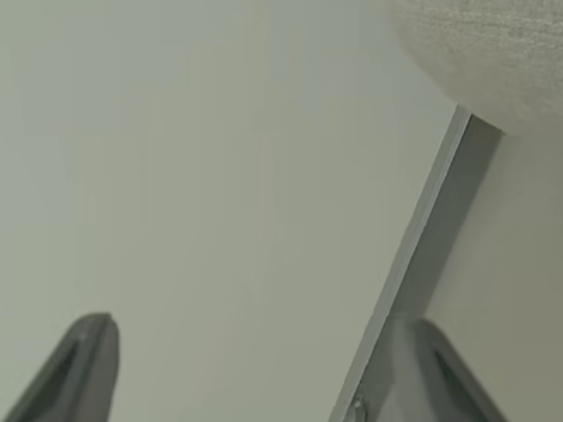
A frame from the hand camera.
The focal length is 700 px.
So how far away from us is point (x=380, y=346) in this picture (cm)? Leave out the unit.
85.6

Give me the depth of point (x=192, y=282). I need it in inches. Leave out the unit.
30.2

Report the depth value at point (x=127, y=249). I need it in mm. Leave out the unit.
735

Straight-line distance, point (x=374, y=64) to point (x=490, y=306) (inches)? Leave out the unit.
10.9

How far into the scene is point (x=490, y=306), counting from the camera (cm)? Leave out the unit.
75.3

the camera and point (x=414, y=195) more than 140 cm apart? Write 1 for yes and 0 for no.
0

